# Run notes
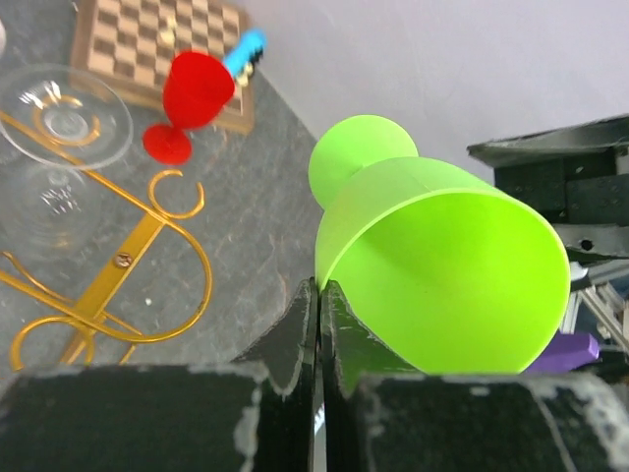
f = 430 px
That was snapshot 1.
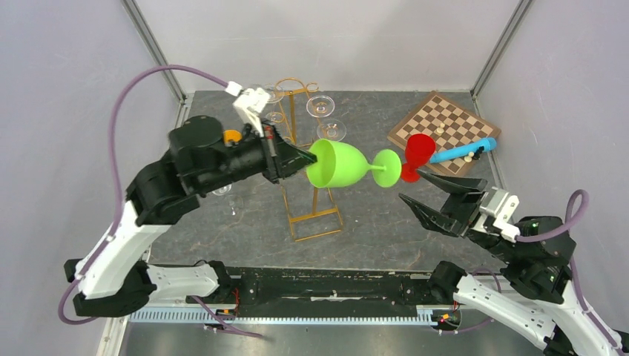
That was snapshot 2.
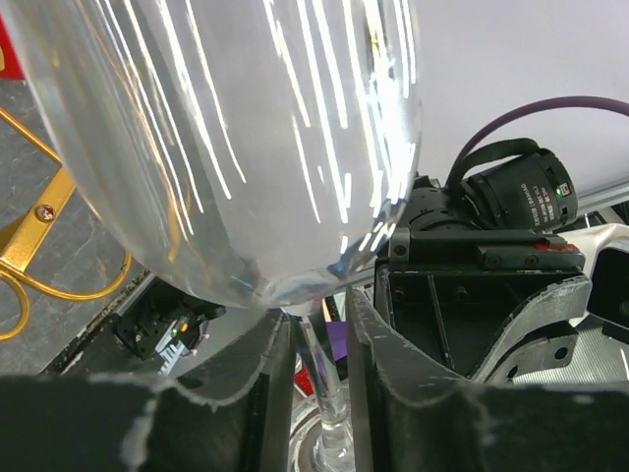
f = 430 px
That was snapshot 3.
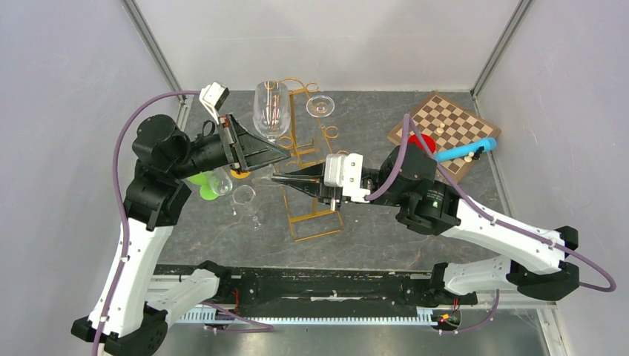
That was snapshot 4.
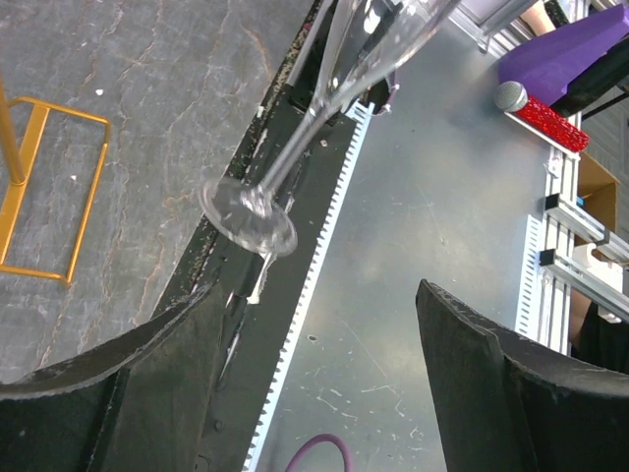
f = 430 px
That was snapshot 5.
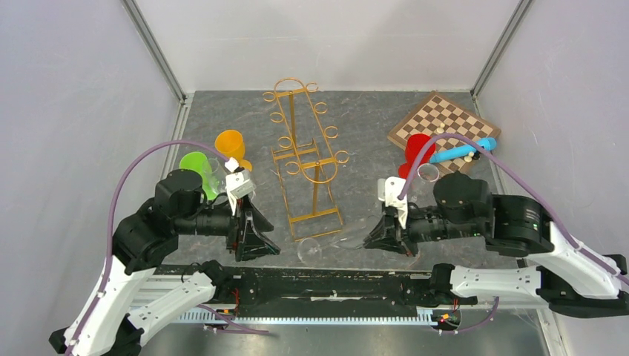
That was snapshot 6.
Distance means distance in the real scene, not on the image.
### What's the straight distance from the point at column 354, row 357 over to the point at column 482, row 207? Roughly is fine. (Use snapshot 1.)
about 11 cm

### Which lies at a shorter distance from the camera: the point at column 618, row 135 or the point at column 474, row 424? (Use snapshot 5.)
the point at column 474, row 424

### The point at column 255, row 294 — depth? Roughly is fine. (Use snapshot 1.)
about 65 cm

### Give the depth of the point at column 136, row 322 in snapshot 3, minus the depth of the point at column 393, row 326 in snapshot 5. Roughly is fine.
11 cm

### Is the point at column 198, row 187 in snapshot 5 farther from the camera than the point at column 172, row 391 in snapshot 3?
yep

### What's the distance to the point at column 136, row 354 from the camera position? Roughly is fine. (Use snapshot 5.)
about 9 cm

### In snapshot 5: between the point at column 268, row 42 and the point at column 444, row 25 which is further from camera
the point at column 444, row 25

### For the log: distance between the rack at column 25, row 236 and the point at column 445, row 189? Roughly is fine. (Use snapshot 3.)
about 27 cm

